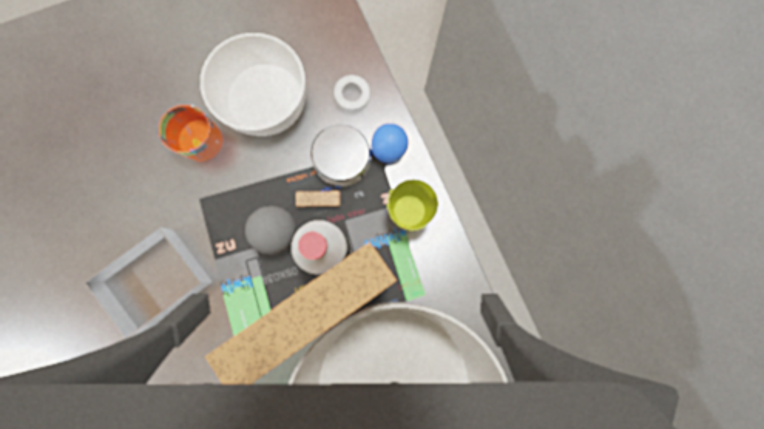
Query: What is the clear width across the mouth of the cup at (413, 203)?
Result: About 6.6 cm
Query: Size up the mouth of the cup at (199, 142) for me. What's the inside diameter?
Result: About 6.5 cm
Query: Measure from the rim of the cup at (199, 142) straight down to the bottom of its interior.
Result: About 4.5 cm
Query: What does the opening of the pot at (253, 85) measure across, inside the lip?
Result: About 13.3 cm
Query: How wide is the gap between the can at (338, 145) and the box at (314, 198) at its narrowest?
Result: About 1.1 cm
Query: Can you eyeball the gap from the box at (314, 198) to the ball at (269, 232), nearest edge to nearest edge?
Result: About 1.7 cm
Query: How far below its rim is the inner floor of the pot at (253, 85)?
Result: About 5.3 cm
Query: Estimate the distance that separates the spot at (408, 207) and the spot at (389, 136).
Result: About 10.7 cm
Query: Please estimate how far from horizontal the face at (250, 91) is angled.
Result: About 0 deg
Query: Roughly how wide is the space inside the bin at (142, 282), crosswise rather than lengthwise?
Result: About 9.2 cm
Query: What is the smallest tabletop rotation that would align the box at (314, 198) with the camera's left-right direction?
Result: About 2 deg
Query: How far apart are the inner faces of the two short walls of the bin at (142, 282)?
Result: About 11.4 cm
